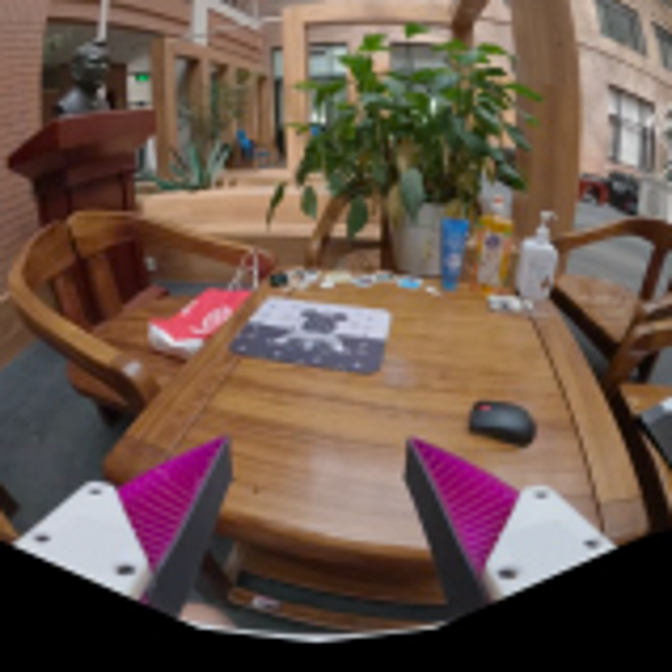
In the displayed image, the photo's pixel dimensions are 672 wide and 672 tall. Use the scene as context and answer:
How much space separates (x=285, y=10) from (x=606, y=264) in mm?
4808

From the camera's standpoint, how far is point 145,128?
142.0 centimetres

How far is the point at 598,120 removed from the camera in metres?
4.781

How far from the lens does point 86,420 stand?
1185 millimetres

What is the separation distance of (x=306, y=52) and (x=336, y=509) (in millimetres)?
5108

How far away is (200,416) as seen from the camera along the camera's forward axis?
1.548 ft

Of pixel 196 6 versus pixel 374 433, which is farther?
pixel 196 6

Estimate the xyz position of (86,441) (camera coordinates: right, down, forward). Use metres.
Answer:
(-0.908, 0.412, 1.094)

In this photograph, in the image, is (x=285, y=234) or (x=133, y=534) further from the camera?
(x=285, y=234)

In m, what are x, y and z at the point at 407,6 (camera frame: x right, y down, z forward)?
(0.986, -4.076, 3.139)

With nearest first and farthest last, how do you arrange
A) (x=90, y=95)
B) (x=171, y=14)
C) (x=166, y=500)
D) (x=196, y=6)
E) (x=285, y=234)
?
1. (x=166, y=500)
2. (x=90, y=95)
3. (x=285, y=234)
4. (x=171, y=14)
5. (x=196, y=6)

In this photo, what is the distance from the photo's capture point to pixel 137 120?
134.0 centimetres

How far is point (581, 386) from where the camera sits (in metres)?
0.505

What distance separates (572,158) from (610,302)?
811 mm

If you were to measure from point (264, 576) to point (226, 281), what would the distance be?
1.887 m

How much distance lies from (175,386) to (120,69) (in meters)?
7.577

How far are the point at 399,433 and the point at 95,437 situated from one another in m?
1.202

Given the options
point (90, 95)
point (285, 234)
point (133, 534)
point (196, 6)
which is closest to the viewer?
point (133, 534)

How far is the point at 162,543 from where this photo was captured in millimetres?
79

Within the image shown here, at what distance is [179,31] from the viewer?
4039 mm

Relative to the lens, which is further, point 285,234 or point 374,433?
point 285,234

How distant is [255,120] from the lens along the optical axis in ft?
20.528

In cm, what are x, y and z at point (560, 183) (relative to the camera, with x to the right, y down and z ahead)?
(115.6, -74.2, 150.7)
